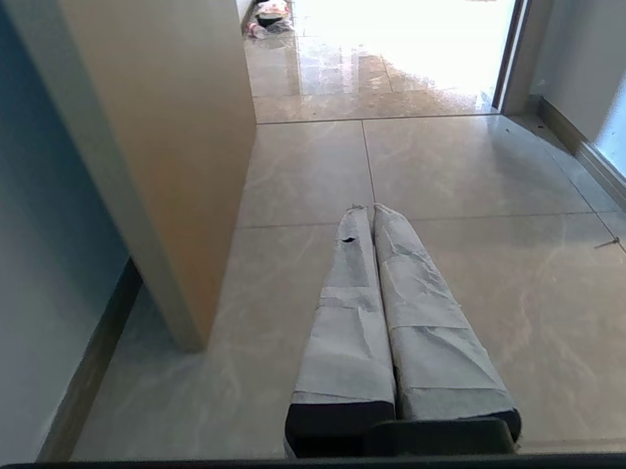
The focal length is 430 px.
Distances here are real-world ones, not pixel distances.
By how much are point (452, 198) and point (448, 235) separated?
171 millimetres

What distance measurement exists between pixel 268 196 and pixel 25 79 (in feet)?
2.244

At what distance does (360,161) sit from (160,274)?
85.5cm

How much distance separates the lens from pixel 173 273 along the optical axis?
730 mm

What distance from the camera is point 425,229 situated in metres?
1.126

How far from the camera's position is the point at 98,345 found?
33.64 inches

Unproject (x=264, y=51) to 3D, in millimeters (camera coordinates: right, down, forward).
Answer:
(-257, -977, 2294)

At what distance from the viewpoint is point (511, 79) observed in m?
1.515

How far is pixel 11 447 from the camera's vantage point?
0.629 metres

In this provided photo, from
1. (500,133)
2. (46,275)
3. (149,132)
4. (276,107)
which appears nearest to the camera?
(149,132)

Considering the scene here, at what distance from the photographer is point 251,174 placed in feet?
4.549

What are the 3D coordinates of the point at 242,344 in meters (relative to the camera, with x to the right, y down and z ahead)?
(-0.147, 0.233, 0.900)

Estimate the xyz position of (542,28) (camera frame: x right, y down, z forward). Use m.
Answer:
(0.773, -0.692, 1.398)

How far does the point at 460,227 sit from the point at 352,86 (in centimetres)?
100.2

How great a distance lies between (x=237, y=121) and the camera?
51.18 inches

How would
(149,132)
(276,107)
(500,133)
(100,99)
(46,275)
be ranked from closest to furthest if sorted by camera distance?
(100,99)
(149,132)
(46,275)
(500,133)
(276,107)

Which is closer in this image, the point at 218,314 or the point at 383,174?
the point at 218,314

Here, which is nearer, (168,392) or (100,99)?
(100,99)

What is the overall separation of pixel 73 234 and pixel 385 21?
238.3 cm

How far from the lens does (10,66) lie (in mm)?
681

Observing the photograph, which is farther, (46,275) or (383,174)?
(383,174)

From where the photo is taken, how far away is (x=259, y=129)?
1.618m

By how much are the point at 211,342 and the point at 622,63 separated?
1301mm
